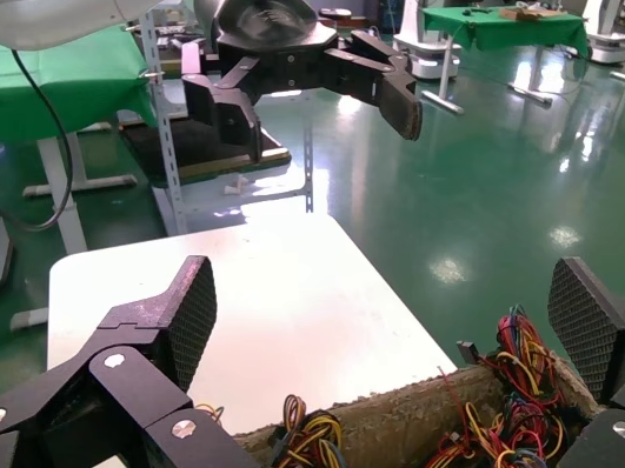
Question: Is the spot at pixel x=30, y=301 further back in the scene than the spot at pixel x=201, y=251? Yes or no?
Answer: yes

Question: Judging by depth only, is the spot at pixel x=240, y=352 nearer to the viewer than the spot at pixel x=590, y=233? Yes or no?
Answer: yes

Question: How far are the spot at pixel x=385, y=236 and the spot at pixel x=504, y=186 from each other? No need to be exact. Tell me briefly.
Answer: Estimated: 0.9 meters.

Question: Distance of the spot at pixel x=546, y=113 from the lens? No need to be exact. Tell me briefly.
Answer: About 3.7 meters.

